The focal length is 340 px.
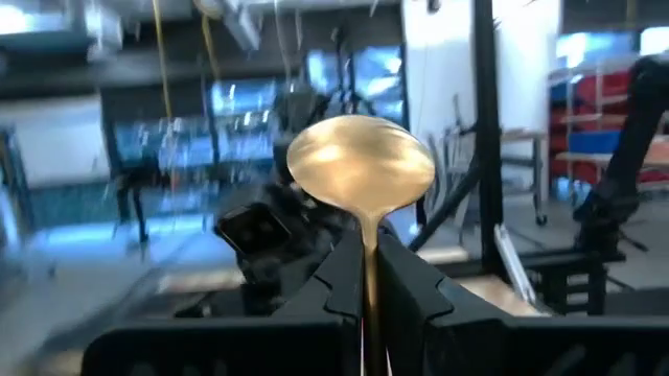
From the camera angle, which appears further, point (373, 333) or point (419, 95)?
point (419, 95)

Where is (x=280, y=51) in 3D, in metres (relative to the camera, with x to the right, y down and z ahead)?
(-0.652, -1.591, 3.847)

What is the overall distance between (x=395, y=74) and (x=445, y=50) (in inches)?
25.77

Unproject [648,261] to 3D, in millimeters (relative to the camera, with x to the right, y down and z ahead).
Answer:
(2349, 532, 2535)

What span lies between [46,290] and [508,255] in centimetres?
379.1

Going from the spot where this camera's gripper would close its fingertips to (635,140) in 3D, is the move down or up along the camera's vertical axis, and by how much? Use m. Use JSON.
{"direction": "up", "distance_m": 0.115}

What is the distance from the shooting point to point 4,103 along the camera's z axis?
139.63 inches

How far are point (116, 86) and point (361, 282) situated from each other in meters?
4.472

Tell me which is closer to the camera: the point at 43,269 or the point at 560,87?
the point at 43,269

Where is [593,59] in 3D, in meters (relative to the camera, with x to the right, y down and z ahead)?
(2.921, -1.515, 3.832)

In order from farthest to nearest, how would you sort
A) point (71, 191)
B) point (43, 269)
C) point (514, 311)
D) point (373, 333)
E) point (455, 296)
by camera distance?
point (71, 191) → point (43, 269) → point (514, 311) → point (373, 333) → point (455, 296)

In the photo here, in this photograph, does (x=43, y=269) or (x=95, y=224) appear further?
(x=95, y=224)

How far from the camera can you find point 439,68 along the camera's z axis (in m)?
4.002

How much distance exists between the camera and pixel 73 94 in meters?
3.615

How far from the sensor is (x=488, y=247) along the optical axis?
0.691m

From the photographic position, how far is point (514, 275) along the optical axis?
0.625 m

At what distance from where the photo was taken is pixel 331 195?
12.2 centimetres

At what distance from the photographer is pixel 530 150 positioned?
3.716 m

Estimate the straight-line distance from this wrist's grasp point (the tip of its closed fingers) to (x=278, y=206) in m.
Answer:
0.143

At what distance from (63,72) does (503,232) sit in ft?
14.988

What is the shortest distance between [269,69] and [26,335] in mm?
3135

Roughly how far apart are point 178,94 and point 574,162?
4408 millimetres

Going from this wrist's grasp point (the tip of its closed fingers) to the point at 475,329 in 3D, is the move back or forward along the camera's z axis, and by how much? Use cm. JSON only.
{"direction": "back", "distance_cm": 6.7}

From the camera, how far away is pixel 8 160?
11.740ft

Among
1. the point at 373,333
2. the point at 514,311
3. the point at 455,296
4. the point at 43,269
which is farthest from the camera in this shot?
the point at 43,269

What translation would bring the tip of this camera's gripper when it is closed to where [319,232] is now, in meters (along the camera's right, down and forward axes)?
(-0.025, 0.015, 0.172)

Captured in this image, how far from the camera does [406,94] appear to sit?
4.031 meters
